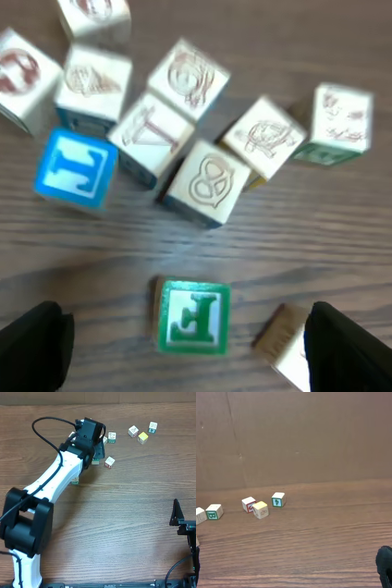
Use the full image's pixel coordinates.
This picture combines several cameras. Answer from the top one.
Is the fingertip distance to the green block at (193, 317) shorter than 31 mm? (Y/N)
N

